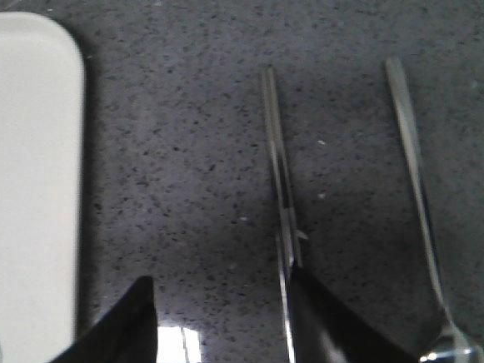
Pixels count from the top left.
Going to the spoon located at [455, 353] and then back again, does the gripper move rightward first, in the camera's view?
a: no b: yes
b
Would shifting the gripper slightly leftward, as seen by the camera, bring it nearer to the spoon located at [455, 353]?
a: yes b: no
b
